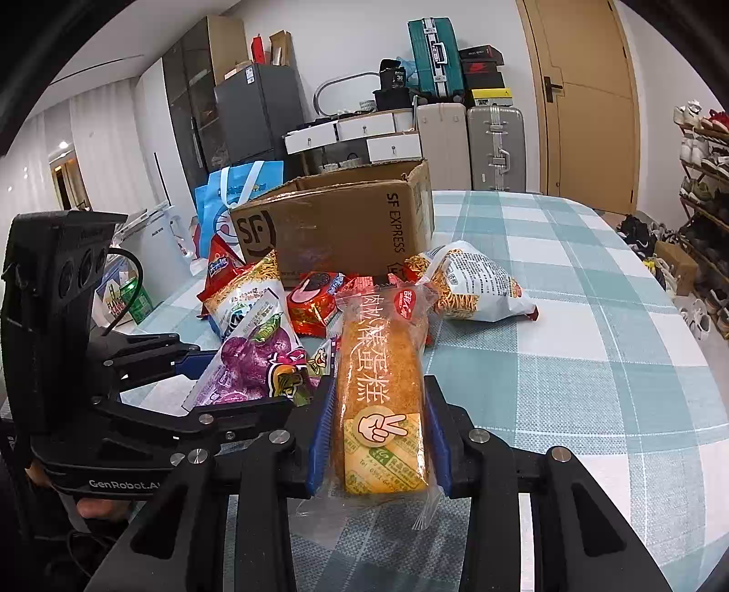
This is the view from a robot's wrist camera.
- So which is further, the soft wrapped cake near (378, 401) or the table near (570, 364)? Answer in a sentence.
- In this photo, of the soft wrapped cake near (378, 401) and the table near (570, 364), the more distant one is the table.
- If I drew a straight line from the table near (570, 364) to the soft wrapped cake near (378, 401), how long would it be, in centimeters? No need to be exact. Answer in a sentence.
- Between the table near (570, 364) and the soft wrapped cake near (378, 401), the distance is 15 centimeters.
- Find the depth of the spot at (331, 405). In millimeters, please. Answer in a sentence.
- The z-distance from the camera to the spot at (331, 405) is 102 millimeters.
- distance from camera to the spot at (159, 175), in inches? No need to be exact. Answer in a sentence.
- From the lens, the spot at (159, 175) is about 88 inches away.
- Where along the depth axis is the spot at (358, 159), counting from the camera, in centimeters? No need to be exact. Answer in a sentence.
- The spot at (358, 159) lies at roughly 182 centimeters from the camera.
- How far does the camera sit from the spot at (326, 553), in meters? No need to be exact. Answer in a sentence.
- Measured from the camera, the spot at (326, 553) is 0.10 meters away.
